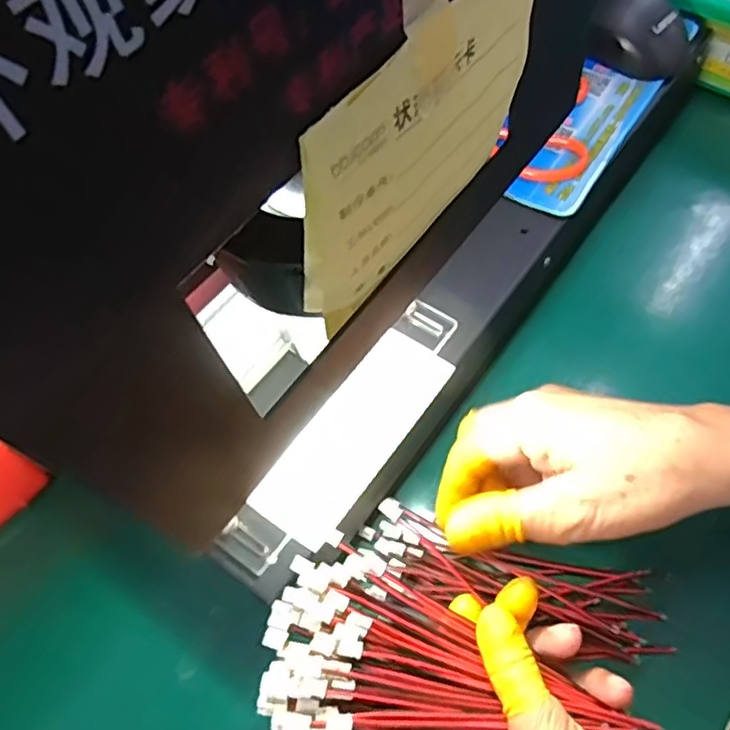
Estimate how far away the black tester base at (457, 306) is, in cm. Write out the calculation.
Edges: (646, 82), (247, 587)
Physical size ≈ 37.4 cm
Apparent size = sqrt((646 - 247)^2 + (587 - 82)^2) = 644 px
Focal length ≈ 630 px
Depth = focal length * physical size / apparent size = 630 * 37.4 / 644 = 36.6 cm
